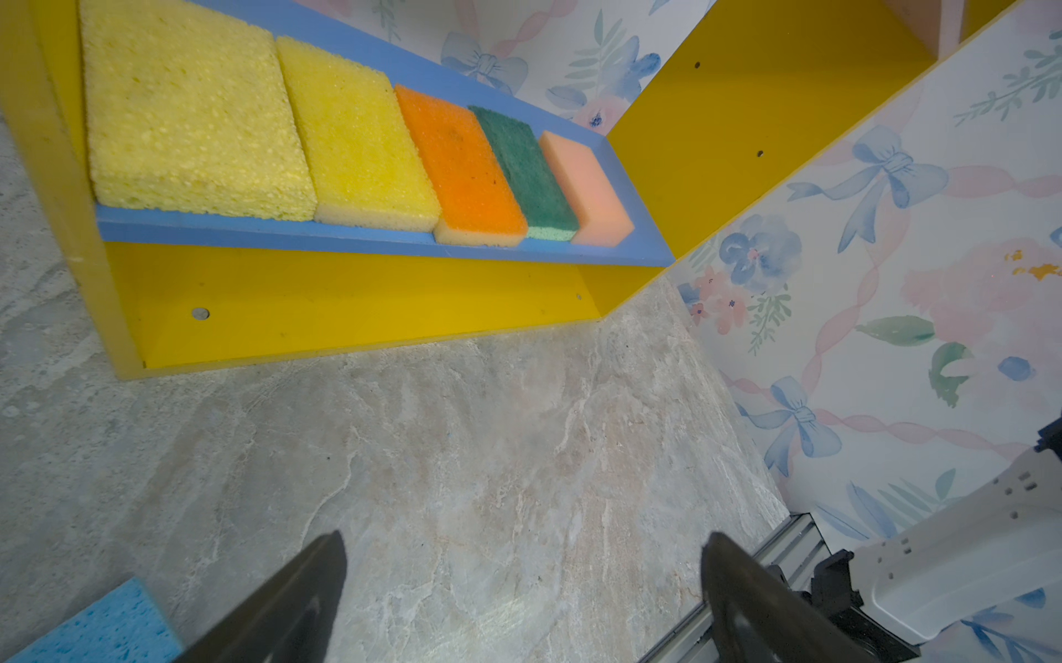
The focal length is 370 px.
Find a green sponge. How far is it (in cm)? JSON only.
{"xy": [532, 183], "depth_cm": 30.9}
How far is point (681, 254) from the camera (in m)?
0.464
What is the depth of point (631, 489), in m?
0.450
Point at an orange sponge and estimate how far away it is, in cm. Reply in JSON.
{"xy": [481, 208], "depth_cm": 25.4}
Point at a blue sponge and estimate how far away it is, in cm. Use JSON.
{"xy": [119, 629], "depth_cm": 18.3}
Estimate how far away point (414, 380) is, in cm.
35.0
